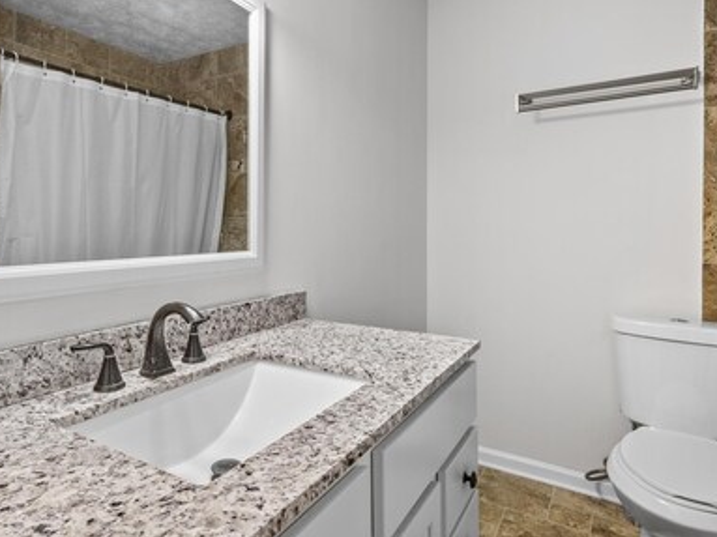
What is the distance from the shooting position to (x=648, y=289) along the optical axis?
204 centimetres

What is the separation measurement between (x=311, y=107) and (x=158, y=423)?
106 centimetres

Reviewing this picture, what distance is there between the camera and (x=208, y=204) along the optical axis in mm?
1120

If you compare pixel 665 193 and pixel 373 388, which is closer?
pixel 373 388

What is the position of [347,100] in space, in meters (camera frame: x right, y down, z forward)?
(-0.05, -0.63, 1.66)

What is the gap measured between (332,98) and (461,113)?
0.96 m

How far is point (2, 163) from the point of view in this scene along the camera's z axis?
2.32 feet

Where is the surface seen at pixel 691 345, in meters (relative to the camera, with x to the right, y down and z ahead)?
(1.14, 0.25, 1.80)

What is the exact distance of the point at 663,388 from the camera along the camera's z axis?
1.84 m

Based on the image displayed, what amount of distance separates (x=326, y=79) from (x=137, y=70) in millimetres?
734

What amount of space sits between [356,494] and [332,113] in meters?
1.25

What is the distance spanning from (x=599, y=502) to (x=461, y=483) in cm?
128

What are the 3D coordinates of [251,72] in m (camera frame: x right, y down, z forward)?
(-0.30, -0.55, 1.21)

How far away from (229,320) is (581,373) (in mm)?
1670

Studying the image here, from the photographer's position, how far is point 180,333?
1002 mm

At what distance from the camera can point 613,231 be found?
6.82 feet

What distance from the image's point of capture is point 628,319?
192 cm

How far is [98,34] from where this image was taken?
0.85 meters

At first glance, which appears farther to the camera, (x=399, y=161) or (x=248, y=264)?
(x=399, y=161)

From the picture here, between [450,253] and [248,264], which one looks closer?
[248,264]

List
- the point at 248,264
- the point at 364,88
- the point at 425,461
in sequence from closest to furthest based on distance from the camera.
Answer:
1. the point at 425,461
2. the point at 248,264
3. the point at 364,88

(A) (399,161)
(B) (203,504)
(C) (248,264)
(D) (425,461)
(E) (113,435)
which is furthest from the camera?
(A) (399,161)

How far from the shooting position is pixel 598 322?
2131mm
